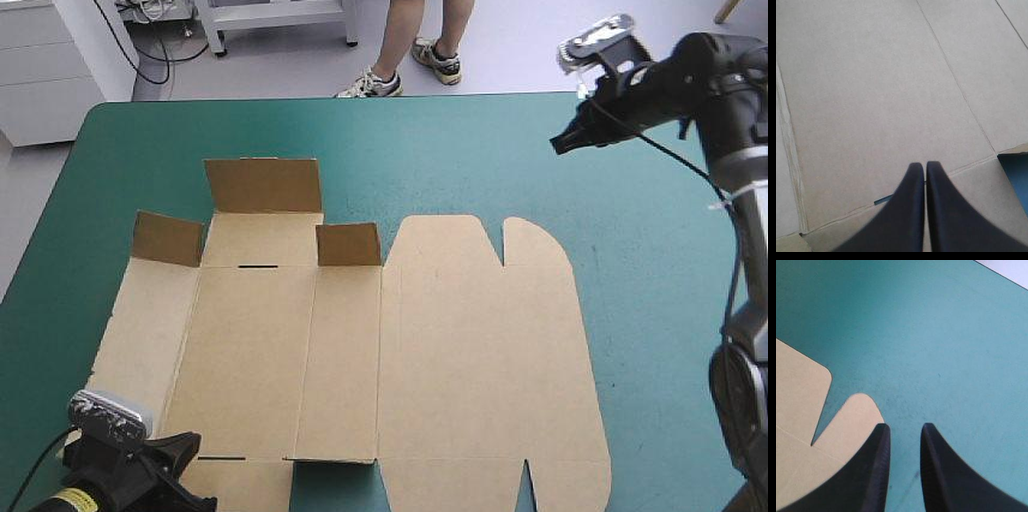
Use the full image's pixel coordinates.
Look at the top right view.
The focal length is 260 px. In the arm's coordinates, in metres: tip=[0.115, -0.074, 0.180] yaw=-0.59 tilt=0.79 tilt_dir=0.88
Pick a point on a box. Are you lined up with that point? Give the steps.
Box: pixel (888, 79)
Going straight down, the gripper lands at: (911, 205)
Offset right in the image ~ -0.024 m
Offset up in the image ~ 0.124 m
Image right, in the arm's axes = (cos(yaw), sin(yaw)) = (cos(-0.59), sin(-0.59)) = (0.831, -0.556)
Image up, in the arm's axes = (-sin(yaw), cos(yaw)) = (0.556, 0.831)
Move = offset right * image right + offset up * image up = -0.024 * (0.831, -0.556) + 0.124 * (0.556, 0.831) = (0.049, 0.116) m
Goal = tip + move = (0.115, -0.074) + (0.049, 0.116) = (0.164, 0.042) m
Length of the move = sqrt(0.049**2 + 0.116**2) = 0.126 m
Lined up (within 0.02 m)? 0.126 >= 0.02, so no
